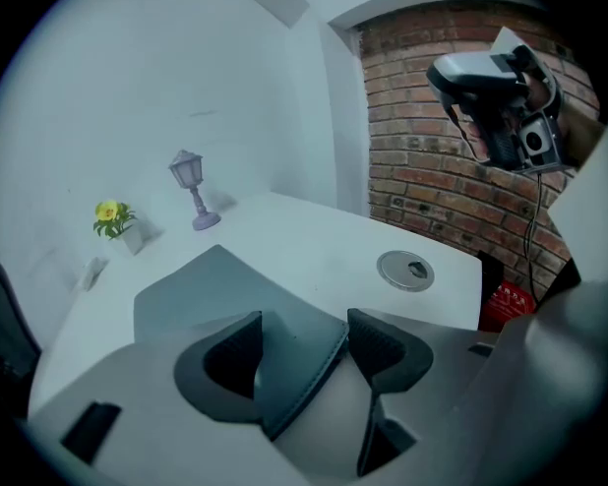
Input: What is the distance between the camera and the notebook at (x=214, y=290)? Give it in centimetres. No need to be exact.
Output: 14
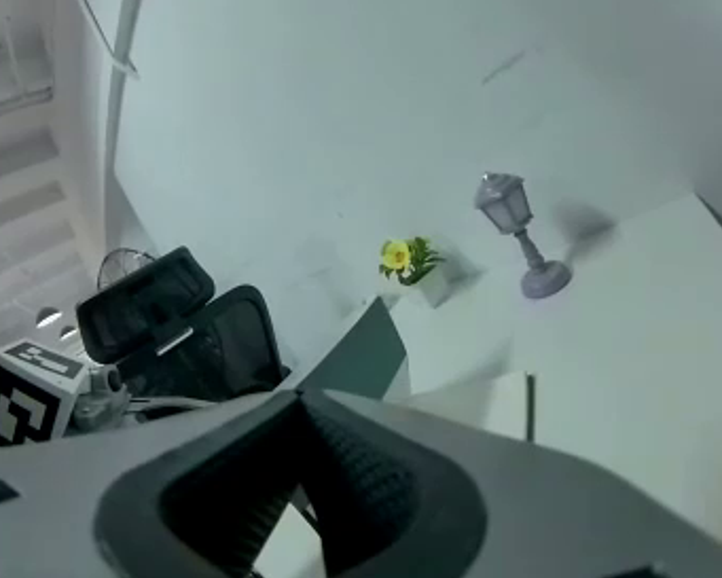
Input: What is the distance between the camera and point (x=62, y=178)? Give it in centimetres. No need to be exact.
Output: 285
